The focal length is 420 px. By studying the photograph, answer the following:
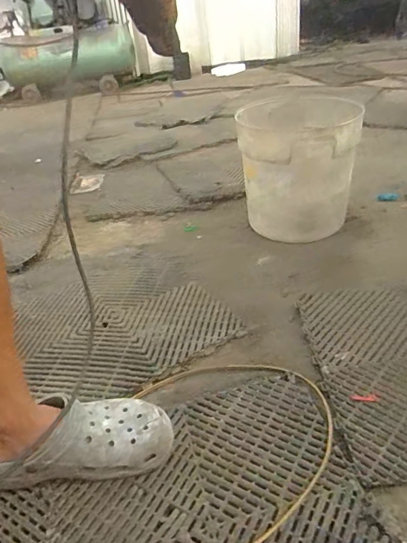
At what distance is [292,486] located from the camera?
55.5 centimetres

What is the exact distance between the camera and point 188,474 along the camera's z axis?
0.59m

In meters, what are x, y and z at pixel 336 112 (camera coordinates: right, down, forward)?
(0.342, -0.411, 1.083)

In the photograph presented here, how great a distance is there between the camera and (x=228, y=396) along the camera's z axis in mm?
687

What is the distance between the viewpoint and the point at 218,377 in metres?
0.73

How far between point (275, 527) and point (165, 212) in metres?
1.00

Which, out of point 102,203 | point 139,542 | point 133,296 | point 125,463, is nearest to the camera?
point 139,542

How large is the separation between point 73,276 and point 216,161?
3.046ft

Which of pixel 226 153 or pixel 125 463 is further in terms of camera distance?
pixel 226 153

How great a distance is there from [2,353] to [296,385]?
0.45 meters

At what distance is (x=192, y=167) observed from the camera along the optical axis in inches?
68.70

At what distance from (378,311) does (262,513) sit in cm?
47.4

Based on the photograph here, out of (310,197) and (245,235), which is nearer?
(310,197)

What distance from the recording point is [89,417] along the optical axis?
0.60m

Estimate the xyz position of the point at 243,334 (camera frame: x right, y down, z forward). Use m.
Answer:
(0.081, 0.129, 0.856)

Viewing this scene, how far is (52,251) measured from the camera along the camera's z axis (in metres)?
1.21

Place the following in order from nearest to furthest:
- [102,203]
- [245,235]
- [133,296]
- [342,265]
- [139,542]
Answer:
[139,542], [133,296], [342,265], [245,235], [102,203]

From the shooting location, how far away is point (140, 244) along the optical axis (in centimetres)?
119.0

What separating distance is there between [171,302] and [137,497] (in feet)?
1.36

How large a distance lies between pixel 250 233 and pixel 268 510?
2.594 feet

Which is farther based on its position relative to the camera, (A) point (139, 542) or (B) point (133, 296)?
(B) point (133, 296)

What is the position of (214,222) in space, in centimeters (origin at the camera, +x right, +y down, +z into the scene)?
(3.3, -15.4, 131.3)

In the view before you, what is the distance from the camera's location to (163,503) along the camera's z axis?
55.8 centimetres
